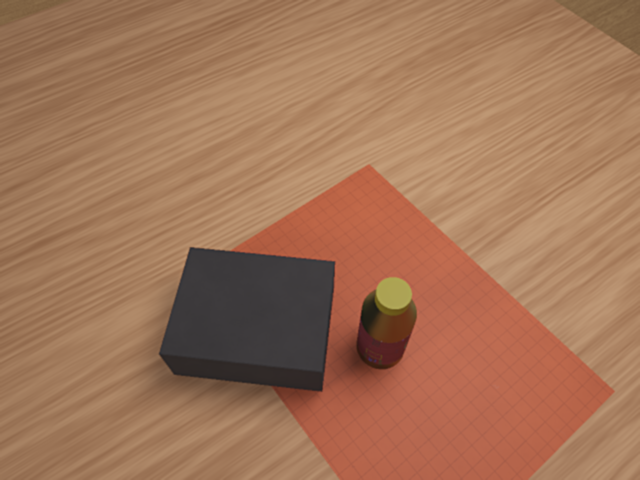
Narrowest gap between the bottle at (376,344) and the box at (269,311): 0.03 metres
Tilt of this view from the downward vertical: 32 deg
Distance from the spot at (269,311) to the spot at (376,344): 0.11 metres
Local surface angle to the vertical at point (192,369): 0 deg
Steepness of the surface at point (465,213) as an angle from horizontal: 0 deg
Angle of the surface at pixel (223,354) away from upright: 90 deg
